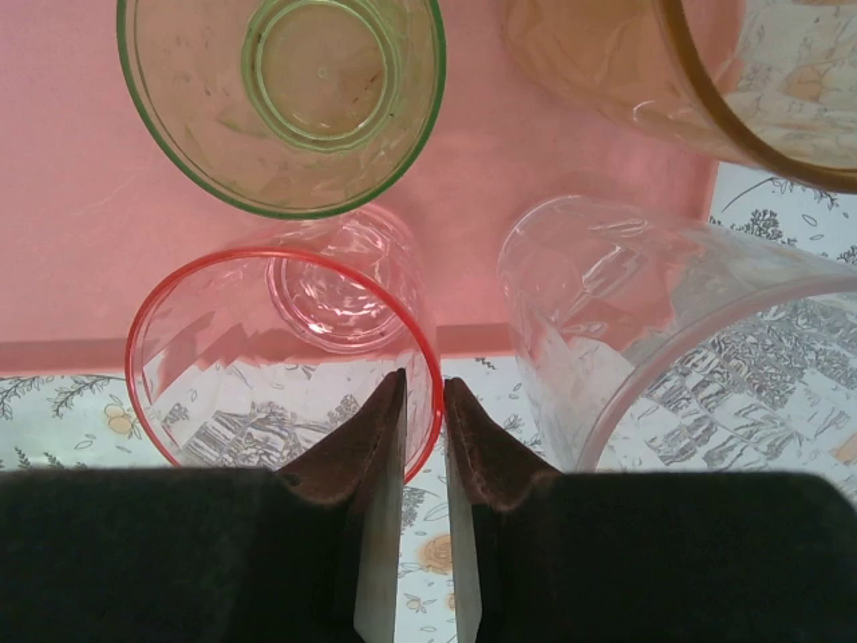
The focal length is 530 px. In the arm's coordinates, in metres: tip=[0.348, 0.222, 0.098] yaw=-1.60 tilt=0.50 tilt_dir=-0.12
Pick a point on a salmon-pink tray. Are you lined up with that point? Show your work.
Salmon-pink tray: pixel (102, 217)
Going straight down, the gripper lands at: (419, 294)
Offset right in the picture ≈ -0.125 m
Offset up in the picture ≈ 0.034 m
Picture right, in the arm's axes = (cos(yaw), sin(yaw)) = (cos(-1.60), sin(-1.60)) = (-0.029, -1.000)
Picture up, in the arm's axes = (-sin(yaw), cos(yaw)) = (1.000, -0.029)
Move = offset right × picture right + offset up × picture up = -0.125 × (-0.029, -1.000) + 0.034 × (1.000, -0.029) = (0.038, 0.124) m
Target = tip + move = (0.348, 0.222) + (0.038, 0.124) = (0.386, 0.346) m
Distance to move = √(0.038² + 0.124²) = 0.130 m
Lined up (within 0.02 m)? 0.130 ≥ 0.02, so no
